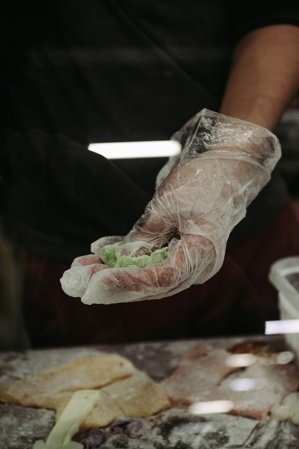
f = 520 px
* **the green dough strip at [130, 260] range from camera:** 41.0 centimeters
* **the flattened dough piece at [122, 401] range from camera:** 55.4 centimeters
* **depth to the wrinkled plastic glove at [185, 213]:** 42.8 centimeters
